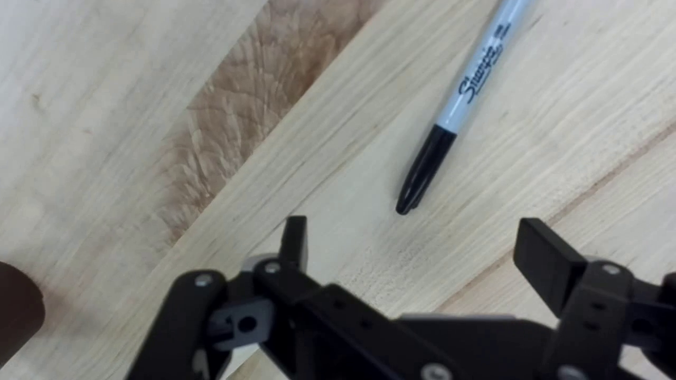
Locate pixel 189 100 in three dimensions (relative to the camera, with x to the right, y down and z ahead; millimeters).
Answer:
(-81, -49, 209)

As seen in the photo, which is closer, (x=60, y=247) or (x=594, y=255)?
(x=594, y=255)

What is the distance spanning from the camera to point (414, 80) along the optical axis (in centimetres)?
19.6

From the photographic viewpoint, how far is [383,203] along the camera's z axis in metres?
0.218

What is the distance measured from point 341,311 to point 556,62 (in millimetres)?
171

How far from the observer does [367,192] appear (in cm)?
21.7

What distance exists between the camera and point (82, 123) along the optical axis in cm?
21.8

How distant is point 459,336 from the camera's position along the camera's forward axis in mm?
90

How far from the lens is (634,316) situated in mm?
113

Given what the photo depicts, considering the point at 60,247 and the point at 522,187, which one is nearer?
the point at 522,187

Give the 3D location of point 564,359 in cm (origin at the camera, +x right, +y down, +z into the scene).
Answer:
(4.2, 3.2, 7.3)

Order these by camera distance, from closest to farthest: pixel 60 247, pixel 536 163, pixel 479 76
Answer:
pixel 479 76
pixel 536 163
pixel 60 247

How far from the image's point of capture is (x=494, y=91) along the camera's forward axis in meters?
0.195

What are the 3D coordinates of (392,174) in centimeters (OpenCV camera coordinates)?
(2.9, -0.9, 21.2)

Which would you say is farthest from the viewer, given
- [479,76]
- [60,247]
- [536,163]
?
[60,247]

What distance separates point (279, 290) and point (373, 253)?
0.424 ft

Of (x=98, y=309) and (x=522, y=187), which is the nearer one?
(x=522, y=187)

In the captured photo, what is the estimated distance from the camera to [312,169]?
21.5cm

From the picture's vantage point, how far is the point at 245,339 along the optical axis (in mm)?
115

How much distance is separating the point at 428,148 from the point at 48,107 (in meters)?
0.210

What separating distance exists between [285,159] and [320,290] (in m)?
0.127

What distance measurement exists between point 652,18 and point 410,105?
0.381ft

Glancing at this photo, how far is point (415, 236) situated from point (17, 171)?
0.239 metres
